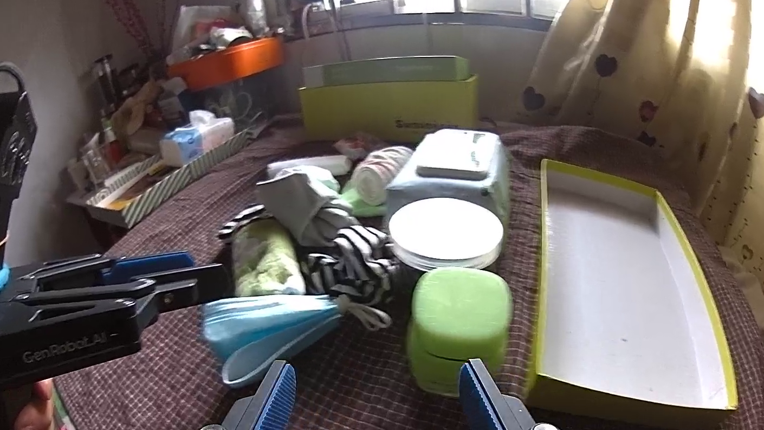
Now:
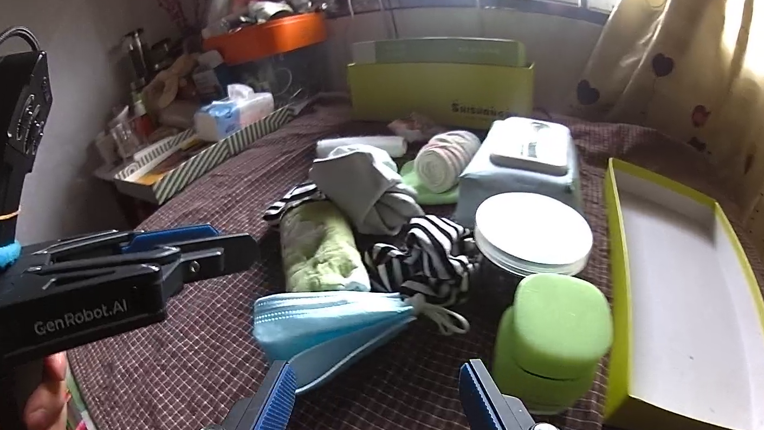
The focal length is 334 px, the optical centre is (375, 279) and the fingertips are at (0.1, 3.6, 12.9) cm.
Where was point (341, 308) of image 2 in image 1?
[274, 309]
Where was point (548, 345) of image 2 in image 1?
[443, 328]
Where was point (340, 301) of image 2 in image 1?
[273, 303]
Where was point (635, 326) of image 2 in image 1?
[559, 313]
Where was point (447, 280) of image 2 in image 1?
[368, 281]
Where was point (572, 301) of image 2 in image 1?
[470, 290]
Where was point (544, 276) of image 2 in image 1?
[446, 270]
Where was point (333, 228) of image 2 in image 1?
[274, 242]
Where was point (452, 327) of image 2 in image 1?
[376, 323]
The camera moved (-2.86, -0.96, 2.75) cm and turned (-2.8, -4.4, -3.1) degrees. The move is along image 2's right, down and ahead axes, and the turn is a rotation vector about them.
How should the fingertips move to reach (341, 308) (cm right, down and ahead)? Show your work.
In image 1: (274, 309)
Lens distortion: too large to triangulate
Depth ≈ 17.4 cm
Right of the camera = (x − centre x) × depth / focal length = (341 − 375) × 17.4 / 334 = -1.8 cm
Down from the camera = (y − centre y) × depth / focal length = (308 − 279) × 17.4 / 334 = 1.5 cm
From the fingertips = (right, down, depth) − fingertips = (-1.8, 1.5, 17.4) − (0.1, 3.6, 12.9) = (-1.9, -2.1, 4.5) cm
If I closed now, would that point be between the fingertips? no
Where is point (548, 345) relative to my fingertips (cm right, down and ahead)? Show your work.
In image 1: (443, 328)
Lens distortion: too large to triangulate
Depth ≈ 12.1 cm
Right of the camera ≈ 7.0 cm
Down from the camera ≈ 2.7 cm
From the fingertips = (right, down, depth) − fingertips = (7.0, 2.7, 12.1) − (0.1, 3.6, 12.9) = (6.9, -0.9, -0.8) cm
If I closed now, would that point be between the fingertips? no
